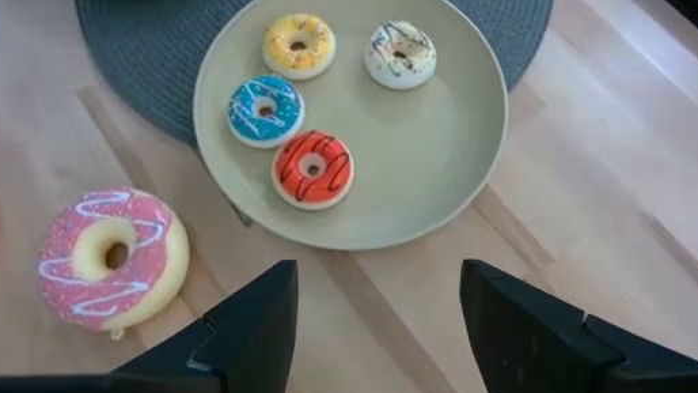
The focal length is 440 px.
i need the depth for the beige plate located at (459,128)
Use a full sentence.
Looking through the camera, the beige plate located at (459,128) is about 30 cm away.
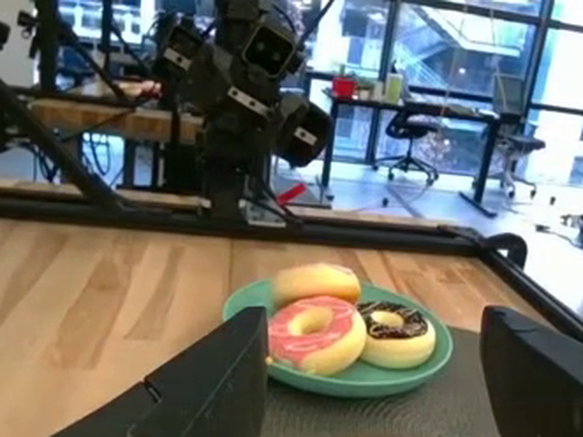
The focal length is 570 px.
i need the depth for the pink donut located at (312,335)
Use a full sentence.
Looking through the camera, the pink donut located at (312,335) is about 45 cm away.
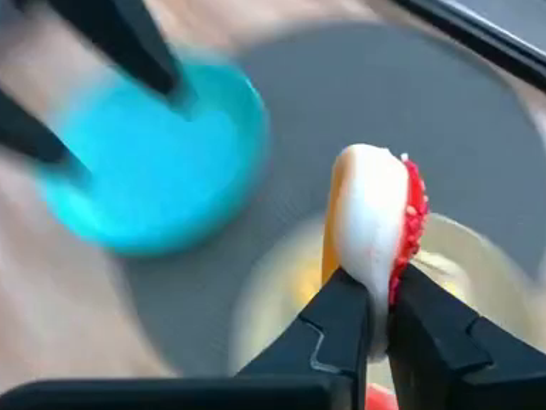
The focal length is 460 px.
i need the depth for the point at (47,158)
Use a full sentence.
Looking through the camera, the point at (47,158) is about 15 cm away.
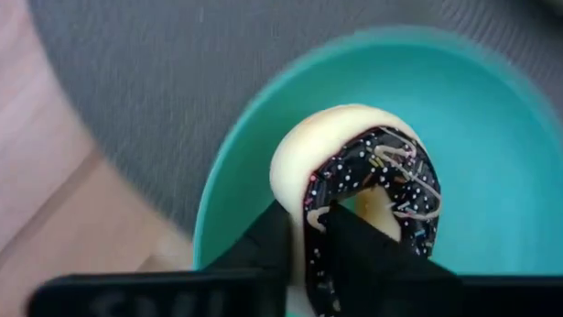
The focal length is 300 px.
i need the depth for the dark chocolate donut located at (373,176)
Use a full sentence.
Looking through the camera, the dark chocolate donut located at (373,176) is about 10 cm away.
